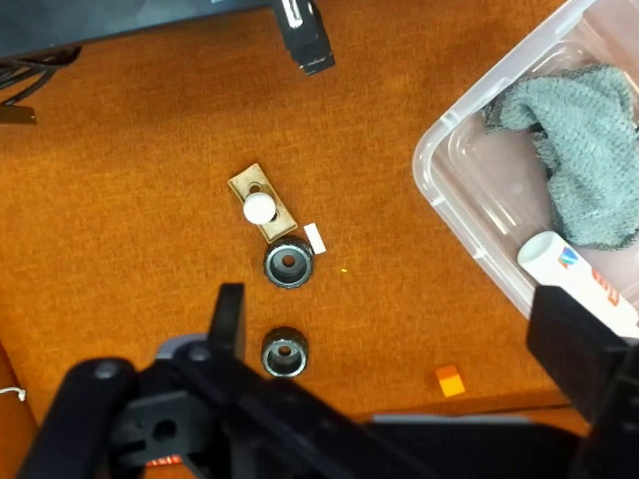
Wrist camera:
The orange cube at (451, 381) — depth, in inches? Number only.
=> 26.6
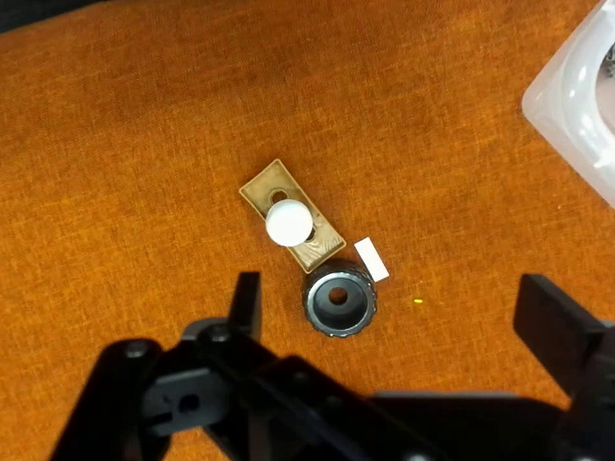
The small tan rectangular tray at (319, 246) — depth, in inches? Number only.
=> 15.3
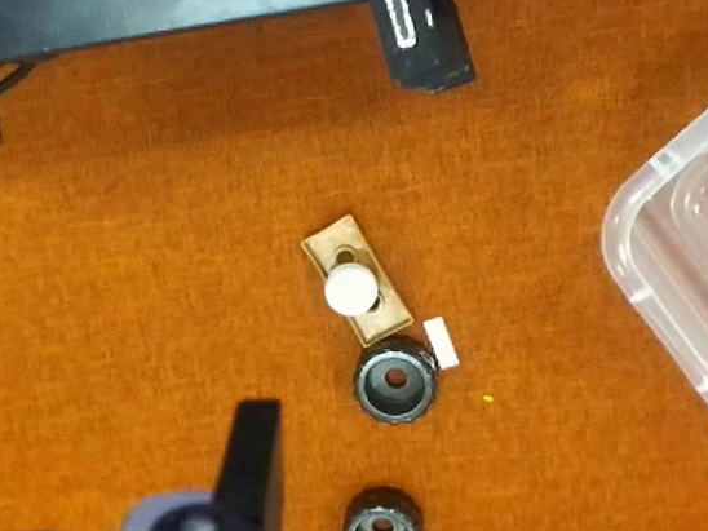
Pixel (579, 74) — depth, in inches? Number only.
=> 25.0
